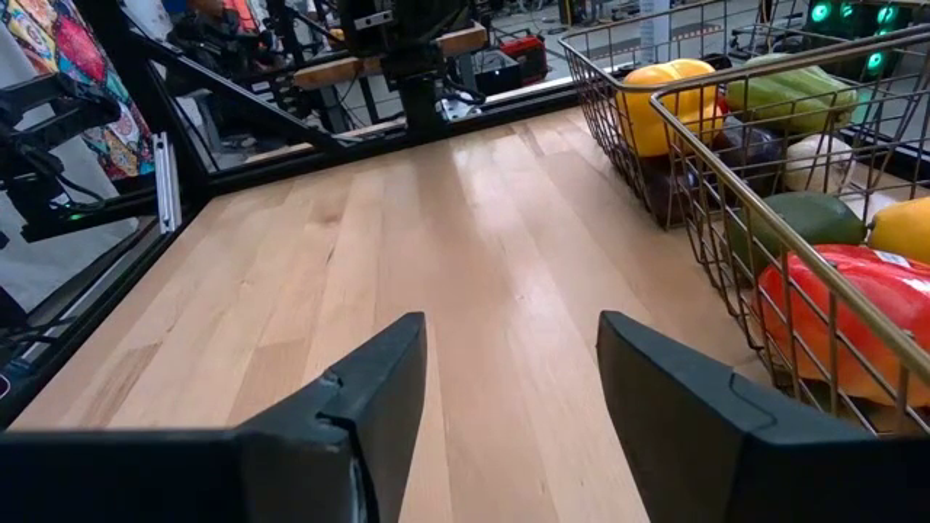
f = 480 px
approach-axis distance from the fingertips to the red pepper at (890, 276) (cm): 9
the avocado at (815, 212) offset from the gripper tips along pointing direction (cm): 18
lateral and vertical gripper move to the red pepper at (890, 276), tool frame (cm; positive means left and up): (-17, -2)
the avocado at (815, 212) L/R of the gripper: right
